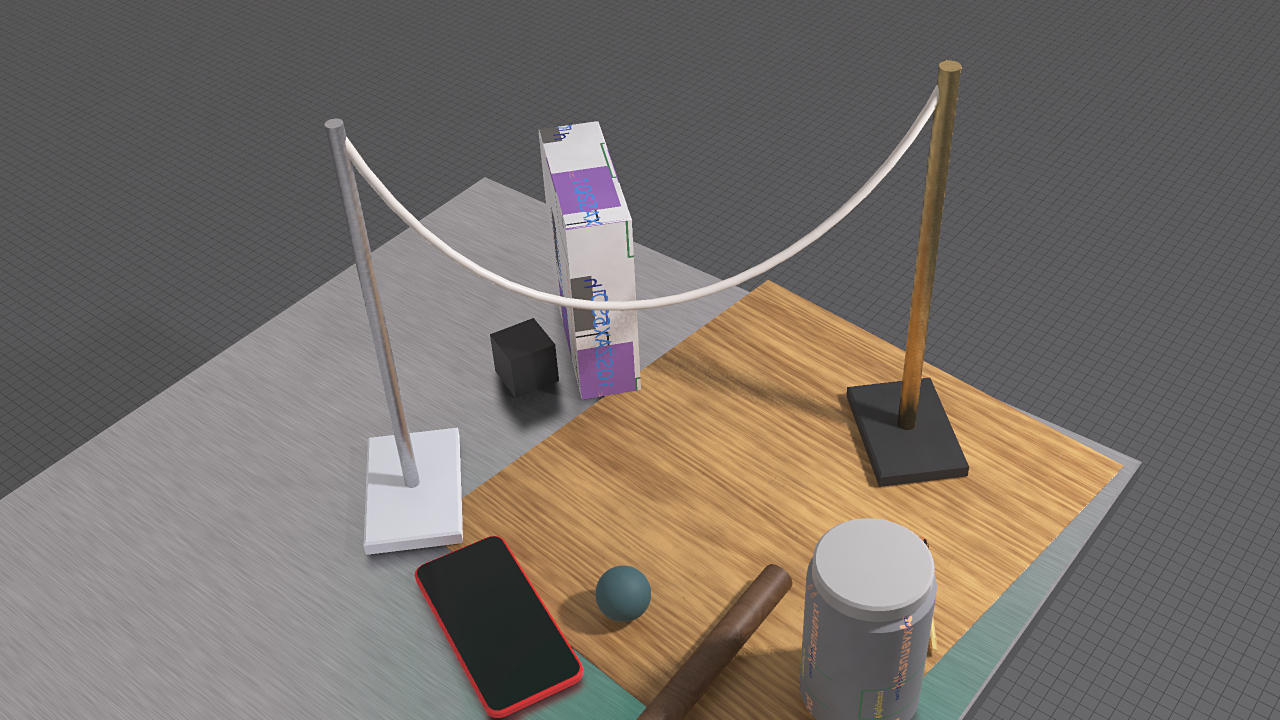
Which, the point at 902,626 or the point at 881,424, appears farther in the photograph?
the point at 881,424

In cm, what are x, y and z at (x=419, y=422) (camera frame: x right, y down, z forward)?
(-19.9, 5.6, 121.4)

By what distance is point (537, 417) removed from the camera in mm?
1213

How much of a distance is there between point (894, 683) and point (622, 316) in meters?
0.415

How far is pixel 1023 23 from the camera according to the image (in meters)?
3.139

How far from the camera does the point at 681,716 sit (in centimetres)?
95.1

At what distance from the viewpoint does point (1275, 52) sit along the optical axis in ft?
9.809

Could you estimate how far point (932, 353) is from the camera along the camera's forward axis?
227.5 centimetres

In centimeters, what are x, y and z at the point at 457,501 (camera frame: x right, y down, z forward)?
(-15.1, 11.7, 111.7)

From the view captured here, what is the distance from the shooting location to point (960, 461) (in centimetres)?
112.8

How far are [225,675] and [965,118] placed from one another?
86.86 inches

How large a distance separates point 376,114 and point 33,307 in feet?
2.758

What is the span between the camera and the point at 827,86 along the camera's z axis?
295.8cm

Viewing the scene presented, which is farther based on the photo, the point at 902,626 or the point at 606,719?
the point at 606,719

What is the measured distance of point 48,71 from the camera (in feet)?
10.360

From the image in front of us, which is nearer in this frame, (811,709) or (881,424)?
(811,709)

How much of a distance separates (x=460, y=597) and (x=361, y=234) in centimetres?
29.4
